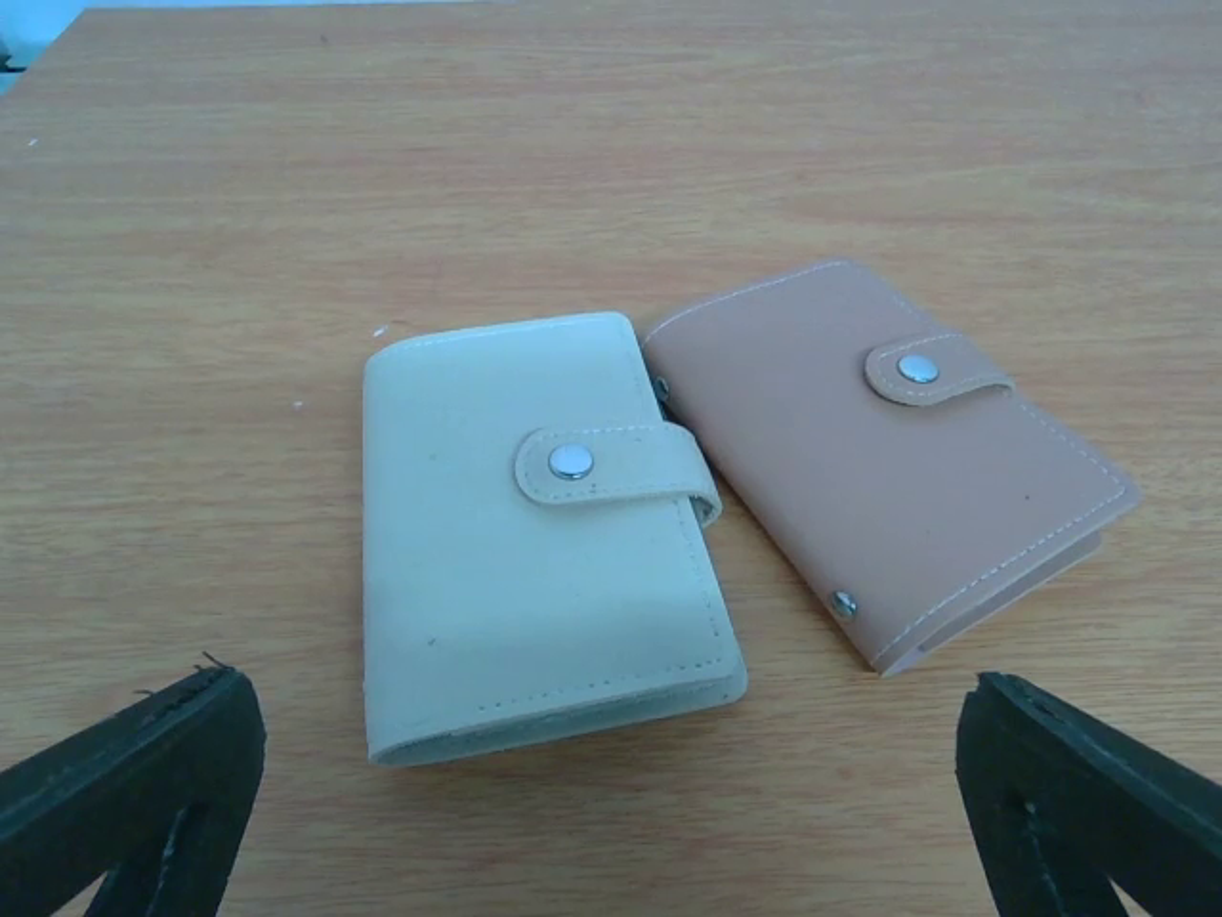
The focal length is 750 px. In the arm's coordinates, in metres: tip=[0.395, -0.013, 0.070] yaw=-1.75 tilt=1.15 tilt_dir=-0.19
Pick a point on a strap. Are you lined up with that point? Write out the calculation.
Strap: at (652, 459)
Going straight down, the gripper lands at: (606, 833)
Offset right in the image ≈ 0.009 m
Offset up in the image ≈ 0.074 m
Image right, in the arm's axes = (cos(yaw), sin(yaw)) = (cos(-1.75), sin(-1.75)) = (-0.178, -0.984)
Image up, in the arm's axes = (-sin(yaw), cos(yaw)) = (0.984, -0.178)
Move = offset right × image right + offset up × image up = 0.009 × (-0.178, -0.984) + 0.074 × (0.984, -0.178) = (0.071, -0.022) m
Target = tip + move = (0.395, -0.013) + (0.071, -0.022) = (0.466, -0.035) m
Distance to move = √(0.071² + (-0.022)²) = 0.074 m
Lined up (within 0.02 m)? 0.074 ≥ 0.02, so no
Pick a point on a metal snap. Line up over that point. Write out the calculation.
Metal snap: at (569, 459)
Going straight down, the gripper lands at: (606, 833)
Offset right in the image ≈ -0.009 m
Offset up in the image ≈ 0.072 m
Image right, in the arm's axes = (cos(yaw), sin(yaw)) = (cos(-1.75), sin(-1.75)) = (-0.178, -0.984)
Image up, in the arm's axes = (-sin(yaw), cos(yaw)) = (0.984, -0.178)
Move = offset right × image right + offset up × image up = -0.009 × (-0.178, -0.984) + 0.072 × (0.984, -0.178) = (0.072, -0.004) m
Target = tip + move = (0.395, -0.013) + (0.072, -0.004) = (0.467, -0.017) m
Distance to move = √(0.072² + (-0.004)²) = 0.072 m
Lined up before moving (within 0.02 m)? 0.072 ≥ 0.02, so no
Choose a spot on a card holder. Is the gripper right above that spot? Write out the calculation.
Card holder: at (545, 602)
Going straight down, the gripper lands at: (606, 833)
Offset right in the image ≈ -0.013 m
Offset up in the image ≈ 0.038 m
Image right, in the arm's axes = (cos(yaw), sin(yaw)) = (cos(-1.75), sin(-1.75)) = (-0.178, -0.984)
Image up, in the arm's axes = (-sin(yaw), cos(yaw)) = (0.984, -0.178)
Move = offset right × image right + offset up × image up = -0.013 × (-0.178, -0.984) + 0.038 × (0.984, -0.178) = (0.040, 0.006) m
Target = tip + move = (0.395, -0.013) + (0.040, 0.006) = (0.435, -0.007) m
Distance to move = √(0.040² + 0.006²) = 0.040 m
Lined up (within 0.02 m)? 0.040 ≥ 0.02, so no
